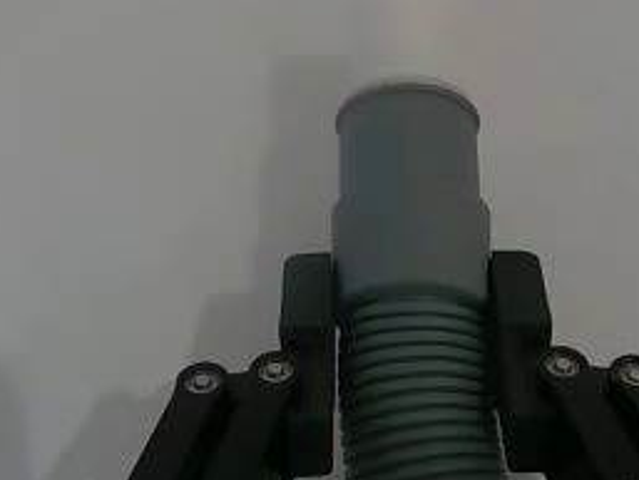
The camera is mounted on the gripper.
### Estimate the real-world distance between point column 413, row 374 and point column 23, row 416. I need it in cm. Answer in JSON.
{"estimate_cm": 6.3}

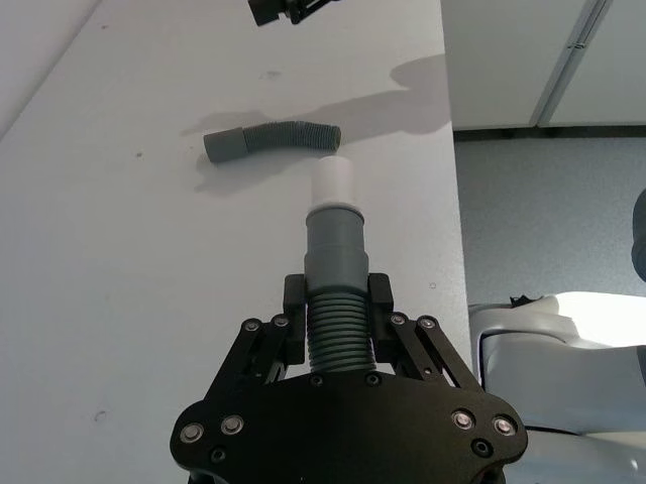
### Estimate the real-world distance between point column 103, row 333 and point column 28, row 285. I need it in cm. Answer in JSON.
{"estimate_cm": 7.6}

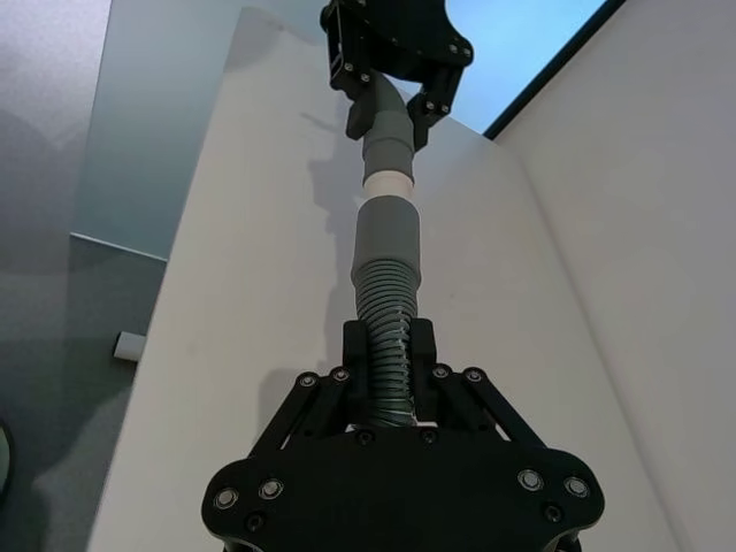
### Estimate the real-world distance between point column 109, row 506 and point column 115, row 198. I need it in cm. Answer in JSON.
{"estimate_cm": 111.7}

